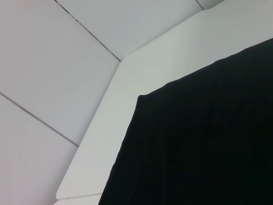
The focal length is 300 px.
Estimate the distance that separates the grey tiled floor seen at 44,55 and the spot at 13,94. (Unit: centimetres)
16.2 cm

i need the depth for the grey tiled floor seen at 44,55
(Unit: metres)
0.948 m

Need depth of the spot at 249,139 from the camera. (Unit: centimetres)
46.2 cm

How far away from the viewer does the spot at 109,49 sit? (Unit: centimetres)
111.4 cm

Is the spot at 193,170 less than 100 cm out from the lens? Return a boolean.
true

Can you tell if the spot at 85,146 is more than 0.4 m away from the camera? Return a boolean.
true

